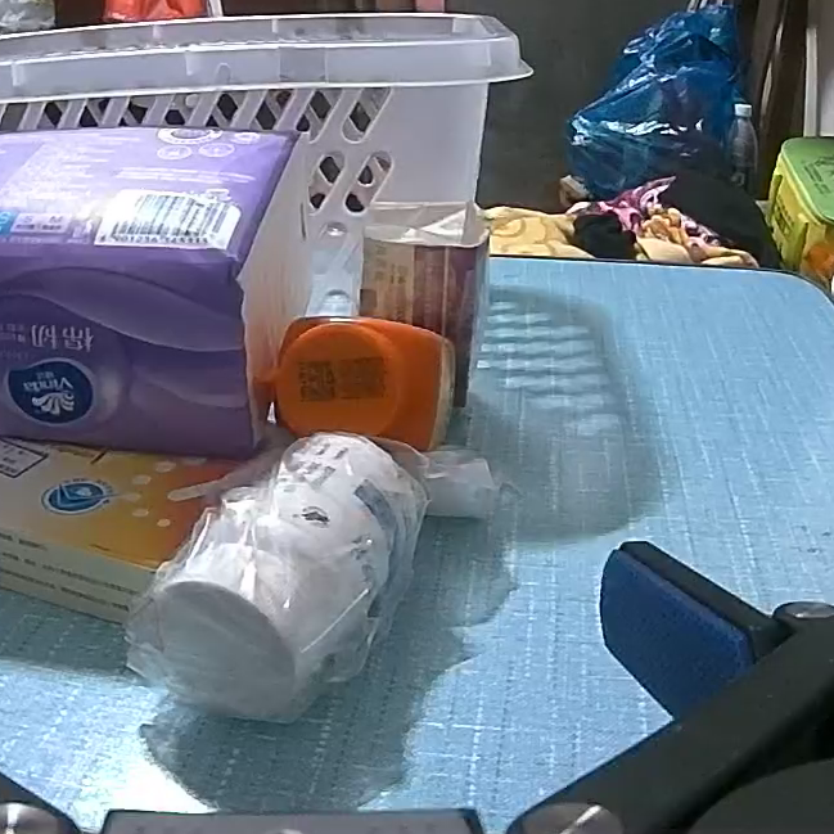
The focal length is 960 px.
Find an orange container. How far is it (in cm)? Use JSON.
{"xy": [356, 382], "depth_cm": 25.2}
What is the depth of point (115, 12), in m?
2.558
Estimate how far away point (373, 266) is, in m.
0.325
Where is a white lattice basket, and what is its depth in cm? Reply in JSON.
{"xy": [183, 79], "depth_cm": 31.6}
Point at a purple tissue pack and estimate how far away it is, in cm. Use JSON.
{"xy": [80, 297], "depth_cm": 24.8}
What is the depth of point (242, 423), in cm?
26.0
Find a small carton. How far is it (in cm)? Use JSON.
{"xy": [427, 266], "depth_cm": 31.7}
